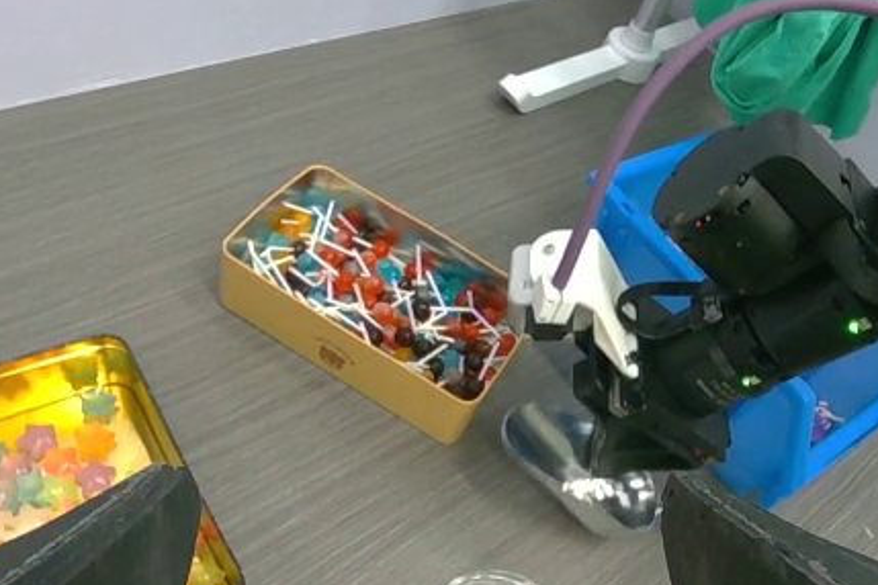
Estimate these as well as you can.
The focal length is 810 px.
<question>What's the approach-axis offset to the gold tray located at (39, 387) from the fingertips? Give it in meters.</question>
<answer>Around 0.20 m</answer>
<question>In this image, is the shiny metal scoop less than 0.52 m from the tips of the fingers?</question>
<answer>Yes</answer>
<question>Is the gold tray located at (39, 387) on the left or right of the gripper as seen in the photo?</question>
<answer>Left</answer>
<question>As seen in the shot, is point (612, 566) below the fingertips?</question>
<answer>Yes</answer>
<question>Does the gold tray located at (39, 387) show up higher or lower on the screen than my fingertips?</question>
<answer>Higher</answer>
